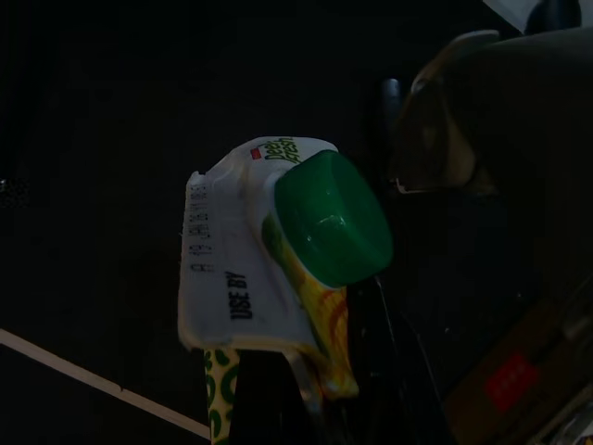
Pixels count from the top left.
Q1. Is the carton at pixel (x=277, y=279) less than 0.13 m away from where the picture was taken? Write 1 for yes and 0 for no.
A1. 1

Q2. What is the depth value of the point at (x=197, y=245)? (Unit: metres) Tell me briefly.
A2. Maybe 0.068 m.

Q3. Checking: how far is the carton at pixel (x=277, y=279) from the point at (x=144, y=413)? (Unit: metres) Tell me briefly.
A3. They're about 0.701 m apart.

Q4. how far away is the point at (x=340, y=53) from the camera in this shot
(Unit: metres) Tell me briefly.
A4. The camera is 0.581 m from the point at (x=340, y=53).

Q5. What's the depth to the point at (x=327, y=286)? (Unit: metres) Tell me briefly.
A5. Roughly 0.069 m.

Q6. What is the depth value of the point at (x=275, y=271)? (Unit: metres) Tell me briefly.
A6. 0.067 m or so.

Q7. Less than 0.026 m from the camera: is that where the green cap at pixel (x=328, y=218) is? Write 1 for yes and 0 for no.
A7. 0

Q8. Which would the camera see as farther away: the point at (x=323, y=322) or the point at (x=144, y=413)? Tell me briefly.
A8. It would be the point at (x=144, y=413).

